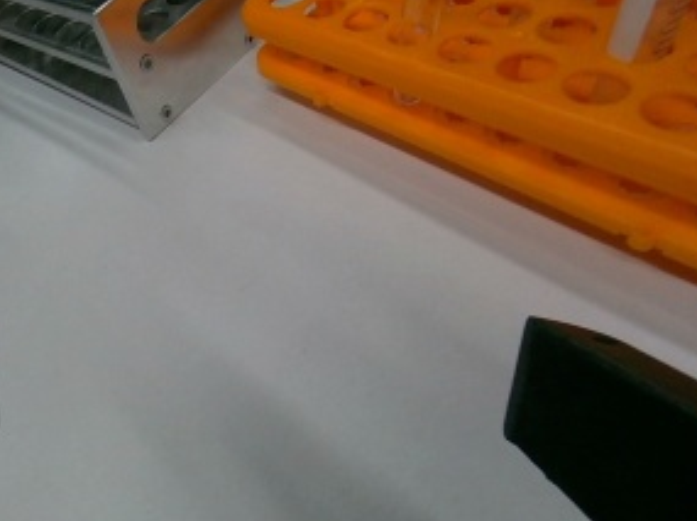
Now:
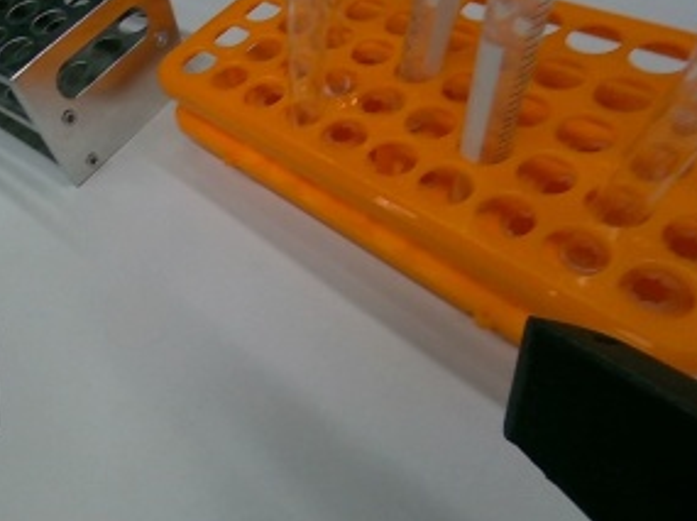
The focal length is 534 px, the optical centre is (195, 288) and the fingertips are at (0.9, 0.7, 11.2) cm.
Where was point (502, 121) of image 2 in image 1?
[669, 13]
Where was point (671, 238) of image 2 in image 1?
out of view
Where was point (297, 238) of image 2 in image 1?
[396, 177]
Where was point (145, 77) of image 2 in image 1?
[222, 26]
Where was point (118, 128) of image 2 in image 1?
[193, 81]
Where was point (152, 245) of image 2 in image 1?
[236, 193]
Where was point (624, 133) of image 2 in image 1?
out of view
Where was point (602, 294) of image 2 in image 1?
out of view
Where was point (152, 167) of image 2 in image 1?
[230, 117]
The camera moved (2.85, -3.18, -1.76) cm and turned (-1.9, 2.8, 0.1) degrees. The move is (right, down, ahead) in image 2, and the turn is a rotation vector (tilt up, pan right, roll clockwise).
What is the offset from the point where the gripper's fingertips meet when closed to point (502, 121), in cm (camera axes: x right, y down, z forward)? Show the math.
Match in image 1: (669, 13)
Lens distortion: small
With the camera's turn undone = (669, 13) rotated by (1.9, -2.8, -0.1) degrees = (631, 1)
Disparity in x = 631 - 502 = 129 px
Pixels from centre = 631 - 195 = 436 px
Depth = (focal length * move right - pixels from centre * move ahead) / disparity = (534 * 2.85 - 436 * (-1.76)) / 129 = (1521.9 - (-767.36)) / 129 = 2289.26 / 129 = 17.7 cm
Right of the camera = (x - centre x) * depth / focal length = (502 - 195) * 17.7 / 534 = 10.2 cm
Down from the camera = (y - centre y) * depth / focal length = (121 - 288) * 17.7 / 534 = -5.5 cm
From the fingertips = (right, down, depth) - fingertips = (10.2, -5.5, 17.7) - (0.9, 0.7, 11.2) = (9.3, -6.2, 6.5) cm
Would the fingertips close on that exact spot? no
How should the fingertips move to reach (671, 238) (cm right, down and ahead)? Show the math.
Match in image 1: out of view, so can't triangulate
Depth ≈ 15.9 cm
Right of the camera = (x - centre x) * depth / focal length = (671 - 195) * 15.9 / 534 = 14.2 cm
Down from the camera = (y - centre y) * depth / focal length = (238 - 288) * 15.9 / 534 = -1.5 cm
From the fingertips = (right, down, depth) - fingertips = (14.2, -1.5, 15.9) - (0.9, 0.7, 11.2) = (13.3, -2.2, 4.7) cm
Would the fingertips close on that exact spot? no
